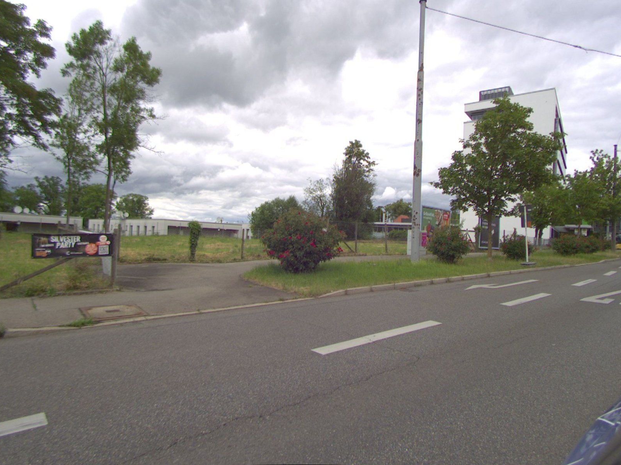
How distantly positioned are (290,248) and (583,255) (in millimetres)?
25242

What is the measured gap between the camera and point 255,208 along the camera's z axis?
5007cm

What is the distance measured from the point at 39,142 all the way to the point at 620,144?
52.5 meters

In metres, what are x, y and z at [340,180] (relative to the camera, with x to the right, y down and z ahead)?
(4.10, -6.83, 52.46)

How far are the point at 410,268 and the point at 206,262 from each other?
7.84m

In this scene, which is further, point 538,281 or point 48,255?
point 538,281

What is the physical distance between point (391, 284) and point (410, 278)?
4.13 feet

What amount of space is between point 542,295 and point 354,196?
42378mm

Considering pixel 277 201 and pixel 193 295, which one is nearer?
pixel 193 295

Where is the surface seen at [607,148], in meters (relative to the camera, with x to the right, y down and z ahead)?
(29.82, -8.15, 39.32)

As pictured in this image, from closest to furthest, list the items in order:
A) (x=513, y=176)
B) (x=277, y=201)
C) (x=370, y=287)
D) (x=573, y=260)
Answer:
(x=370, y=287)
(x=513, y=176)
(x=573, y=260)
(x=277, y=201)

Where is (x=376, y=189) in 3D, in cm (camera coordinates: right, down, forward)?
(1004, -640, 5916)

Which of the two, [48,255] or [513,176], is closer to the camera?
[48,255]

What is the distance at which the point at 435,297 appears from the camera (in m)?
9.66

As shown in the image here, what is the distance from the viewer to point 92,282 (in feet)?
27.3

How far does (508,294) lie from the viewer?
10406 millimetres

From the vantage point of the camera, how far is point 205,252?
17424mm

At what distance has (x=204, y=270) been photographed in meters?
12.6

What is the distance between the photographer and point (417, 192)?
16.6m

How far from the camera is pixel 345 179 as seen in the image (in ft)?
175

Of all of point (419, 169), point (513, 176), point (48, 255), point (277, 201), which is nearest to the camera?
point (48, 255)

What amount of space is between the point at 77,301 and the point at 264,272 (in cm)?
537

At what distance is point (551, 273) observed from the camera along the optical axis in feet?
53.7
